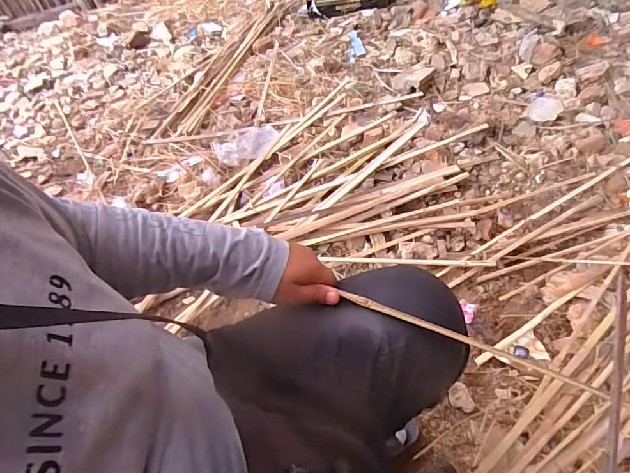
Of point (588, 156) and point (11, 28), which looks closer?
point (588, 156)

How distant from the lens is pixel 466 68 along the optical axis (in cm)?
139.8

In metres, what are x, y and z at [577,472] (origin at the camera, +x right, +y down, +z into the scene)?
(0.422, 0.380, 0.627)

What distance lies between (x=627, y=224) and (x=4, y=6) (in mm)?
2570

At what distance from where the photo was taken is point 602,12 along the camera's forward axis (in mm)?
1569

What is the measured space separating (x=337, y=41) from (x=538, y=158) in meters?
0.901

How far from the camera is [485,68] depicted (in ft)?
4.621

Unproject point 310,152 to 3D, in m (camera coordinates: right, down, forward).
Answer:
(-0.014, -0.244, 1.131)

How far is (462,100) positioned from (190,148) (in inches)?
36.09

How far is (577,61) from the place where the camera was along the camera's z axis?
141.7cm

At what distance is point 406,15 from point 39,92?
149.1 cm

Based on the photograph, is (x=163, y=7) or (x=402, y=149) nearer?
(x=402, y=149)

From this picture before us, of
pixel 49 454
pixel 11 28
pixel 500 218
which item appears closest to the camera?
pixel 49 454

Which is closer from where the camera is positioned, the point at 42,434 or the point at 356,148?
the point at 42,434

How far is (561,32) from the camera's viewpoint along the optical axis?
4.946 ft

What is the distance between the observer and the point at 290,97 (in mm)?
1327

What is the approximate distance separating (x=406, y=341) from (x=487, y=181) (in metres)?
0.809

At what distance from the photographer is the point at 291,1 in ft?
5.862

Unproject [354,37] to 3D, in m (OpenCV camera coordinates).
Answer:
(0.163, -0.810, 1.587)

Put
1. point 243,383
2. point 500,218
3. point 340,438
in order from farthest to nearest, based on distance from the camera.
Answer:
1. point 500,218
2. point 340,438
3. point 243,383

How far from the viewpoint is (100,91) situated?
144.2 cm

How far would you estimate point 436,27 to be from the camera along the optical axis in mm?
1607

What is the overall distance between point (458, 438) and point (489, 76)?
1199 mm
